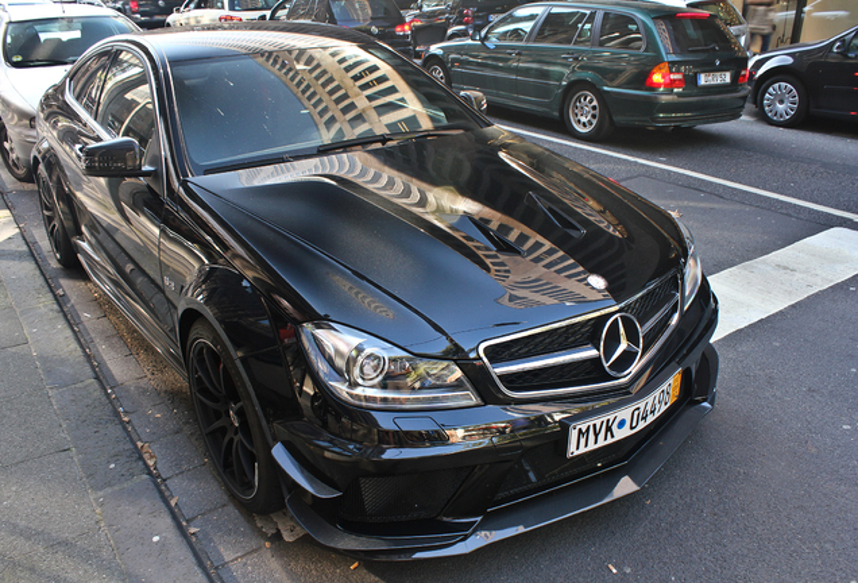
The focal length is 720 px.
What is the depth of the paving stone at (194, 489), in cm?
295.1
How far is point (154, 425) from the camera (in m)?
3.420
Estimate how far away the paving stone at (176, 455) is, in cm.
318.4
